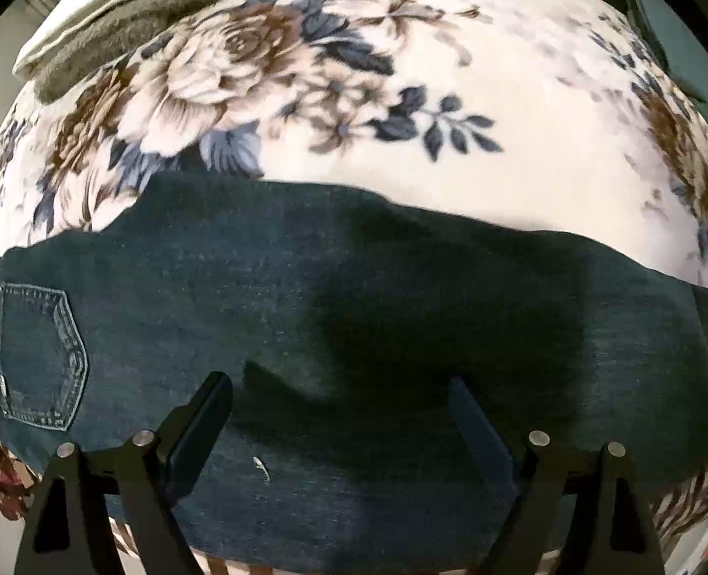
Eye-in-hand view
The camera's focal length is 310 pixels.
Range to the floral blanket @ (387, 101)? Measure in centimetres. 14.4
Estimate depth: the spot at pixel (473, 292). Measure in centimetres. 11.2
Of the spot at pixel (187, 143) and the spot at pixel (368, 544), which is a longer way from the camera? spot at pixel (187, 143)
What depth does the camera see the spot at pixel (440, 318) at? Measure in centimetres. 11.2
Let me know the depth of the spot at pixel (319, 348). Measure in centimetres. 11.8
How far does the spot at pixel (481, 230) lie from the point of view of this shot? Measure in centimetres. 11.9
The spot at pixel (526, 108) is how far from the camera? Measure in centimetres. 13.7
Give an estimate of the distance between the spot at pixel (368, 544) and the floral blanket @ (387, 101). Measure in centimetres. 22.1
